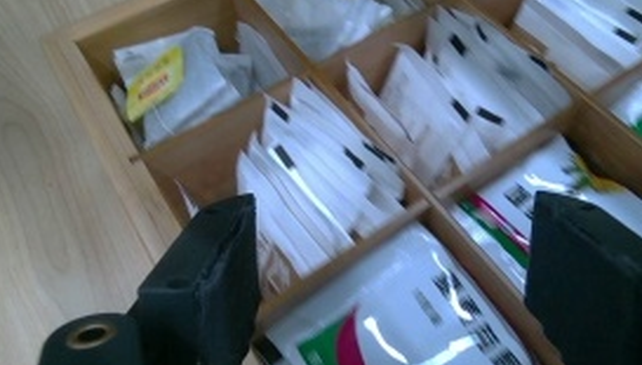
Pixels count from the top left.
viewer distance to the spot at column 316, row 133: 17.2 cm.
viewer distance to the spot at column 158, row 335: 6.7 cm.
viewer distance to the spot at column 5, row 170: 27.1 cm.
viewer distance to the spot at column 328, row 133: 17.2 cm.
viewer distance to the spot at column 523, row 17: 20.6 cm.
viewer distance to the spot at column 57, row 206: 25.6 cm.
